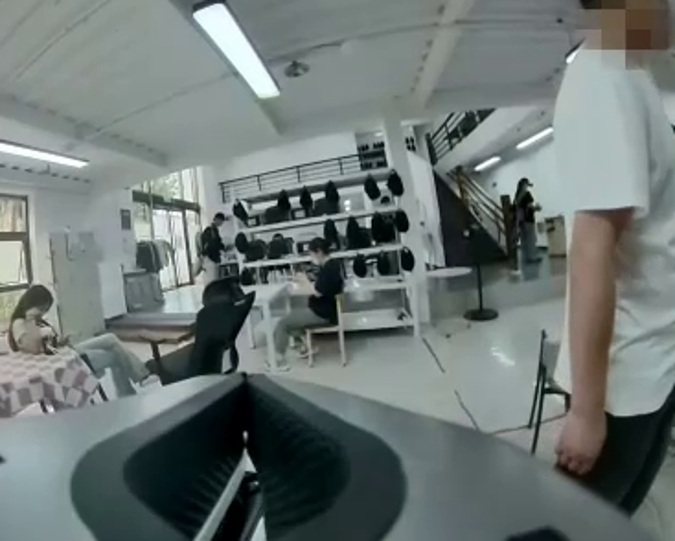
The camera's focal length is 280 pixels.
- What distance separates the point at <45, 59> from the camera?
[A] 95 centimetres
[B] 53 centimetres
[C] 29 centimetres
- A
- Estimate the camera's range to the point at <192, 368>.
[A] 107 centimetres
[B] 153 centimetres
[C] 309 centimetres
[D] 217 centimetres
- B
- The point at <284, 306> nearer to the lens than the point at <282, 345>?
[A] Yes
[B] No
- B
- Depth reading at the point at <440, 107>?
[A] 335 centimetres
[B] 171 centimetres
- A
